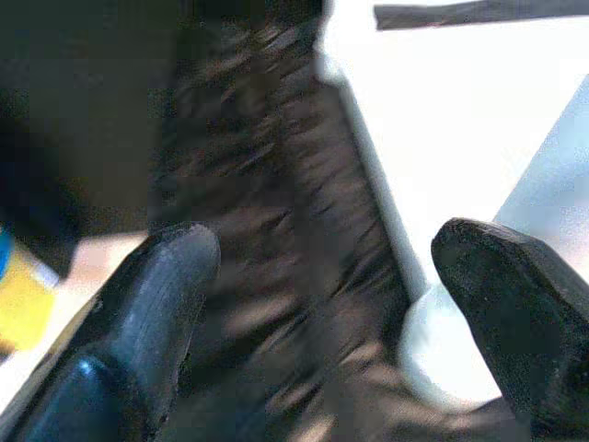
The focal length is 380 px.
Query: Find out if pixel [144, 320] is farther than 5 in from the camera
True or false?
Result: false
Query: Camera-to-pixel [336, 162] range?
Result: ~12.1 in
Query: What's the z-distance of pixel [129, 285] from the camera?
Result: ~2.5 in
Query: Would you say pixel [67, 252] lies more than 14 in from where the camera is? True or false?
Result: true
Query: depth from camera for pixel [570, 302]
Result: ~2.4 in
